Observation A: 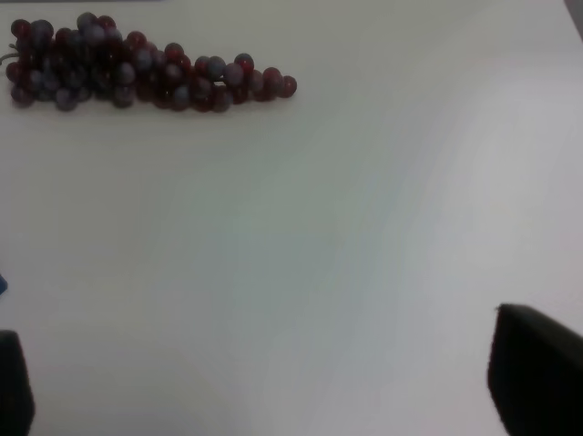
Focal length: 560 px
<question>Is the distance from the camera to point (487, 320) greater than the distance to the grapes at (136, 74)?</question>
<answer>no</answer>
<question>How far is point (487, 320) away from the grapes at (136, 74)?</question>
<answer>I'd say 37.6 cm.</answer>
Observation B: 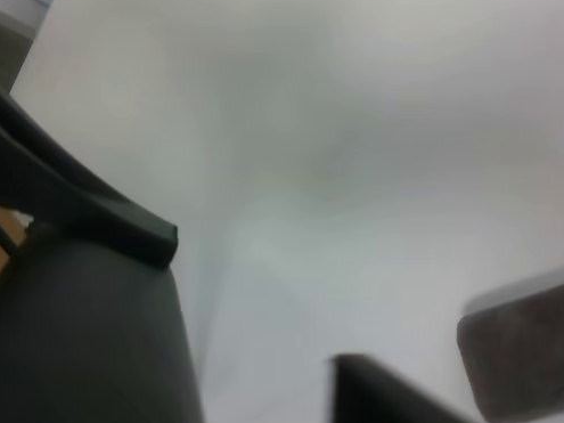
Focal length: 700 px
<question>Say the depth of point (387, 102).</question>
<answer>About 46.1 cm from the camera.</answer>
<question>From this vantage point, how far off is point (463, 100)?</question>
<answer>Estimated at 42.6 cm.</answer>
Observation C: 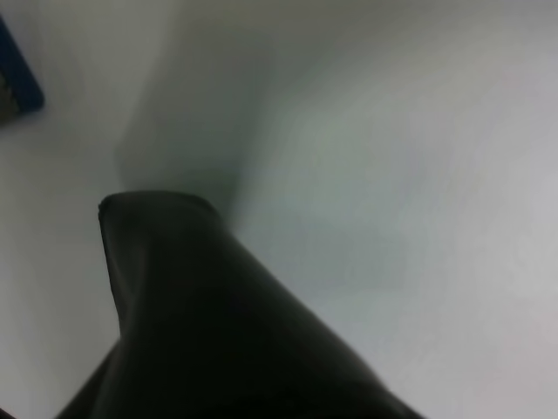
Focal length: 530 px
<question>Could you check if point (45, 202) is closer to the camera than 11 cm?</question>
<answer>no</answer>
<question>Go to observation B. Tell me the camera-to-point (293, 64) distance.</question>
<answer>Approximately 52.6 cm.</answer>
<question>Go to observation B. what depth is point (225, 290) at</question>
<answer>52.7 cm.</answer>
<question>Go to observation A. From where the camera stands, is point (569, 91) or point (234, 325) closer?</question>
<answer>Point (234, 325), by the look of it.</answer>
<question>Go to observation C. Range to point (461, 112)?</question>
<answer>18.8 cm from the camera.</answer>
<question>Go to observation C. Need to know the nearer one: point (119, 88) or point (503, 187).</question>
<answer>Point (503, 187), by the look of it.</answer>
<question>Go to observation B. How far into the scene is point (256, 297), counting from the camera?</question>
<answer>Approximately 50.2 cm.</answer>
